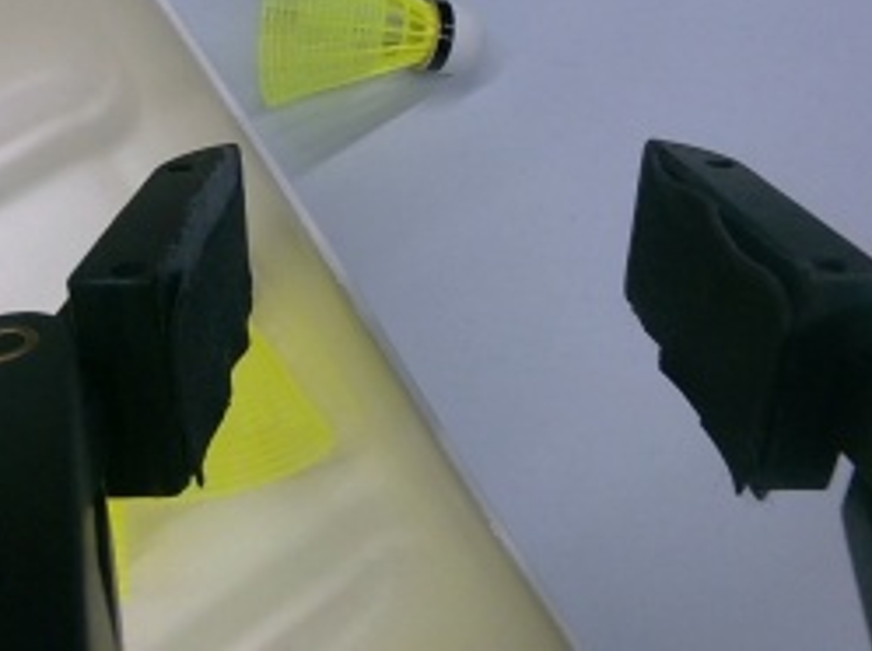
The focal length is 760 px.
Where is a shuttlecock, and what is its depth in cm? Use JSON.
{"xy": [355, 29], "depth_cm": 24.8}
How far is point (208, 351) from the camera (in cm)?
8.8
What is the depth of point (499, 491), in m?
0.26
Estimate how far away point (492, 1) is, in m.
0.30
